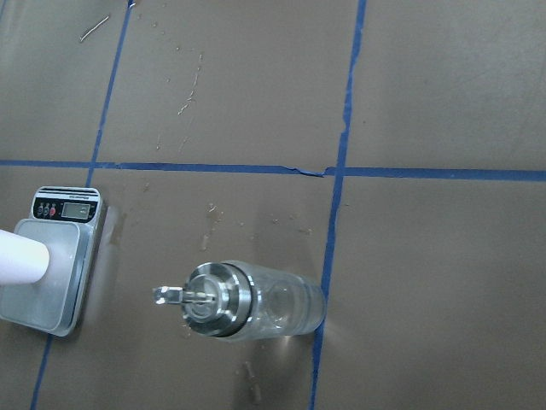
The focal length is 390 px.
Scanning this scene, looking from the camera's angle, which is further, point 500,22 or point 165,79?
point 165,79

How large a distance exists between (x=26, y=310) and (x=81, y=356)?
0.10 meters

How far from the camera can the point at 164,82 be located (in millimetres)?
583

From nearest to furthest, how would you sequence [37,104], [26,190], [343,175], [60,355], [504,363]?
1. [504,363]
2. [343,175]
3. [60,355]
4. [26,190]
5. [37,104]

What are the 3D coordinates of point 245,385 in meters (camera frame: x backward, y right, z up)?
(-0.423, -0.031, -0.195)

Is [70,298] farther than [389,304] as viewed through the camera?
Yes

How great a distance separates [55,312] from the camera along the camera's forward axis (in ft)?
1.70

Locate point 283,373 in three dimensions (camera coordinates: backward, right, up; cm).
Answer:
(-40.9, 1.0, -17.6)

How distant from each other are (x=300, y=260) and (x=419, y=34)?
28.1cm

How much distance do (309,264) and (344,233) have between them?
0.05 metres

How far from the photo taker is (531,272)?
1.115 feet

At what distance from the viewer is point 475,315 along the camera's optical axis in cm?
35.0

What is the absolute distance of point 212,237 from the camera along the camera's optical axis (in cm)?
48.5

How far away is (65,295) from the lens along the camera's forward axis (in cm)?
51.7

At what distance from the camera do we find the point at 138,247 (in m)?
0.53

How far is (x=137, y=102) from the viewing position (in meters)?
0.60

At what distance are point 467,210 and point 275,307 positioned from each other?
0.675 ft

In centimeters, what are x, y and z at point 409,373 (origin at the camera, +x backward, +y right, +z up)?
(-36.1, 12.4, -15.6)

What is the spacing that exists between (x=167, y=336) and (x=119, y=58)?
1.461 feet

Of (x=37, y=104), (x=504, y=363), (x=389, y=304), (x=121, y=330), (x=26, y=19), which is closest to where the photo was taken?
(x=504, y=363)

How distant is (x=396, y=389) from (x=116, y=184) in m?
0.45

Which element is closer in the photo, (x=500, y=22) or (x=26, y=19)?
(x=500, y=22)

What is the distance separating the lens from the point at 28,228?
0.58 metres
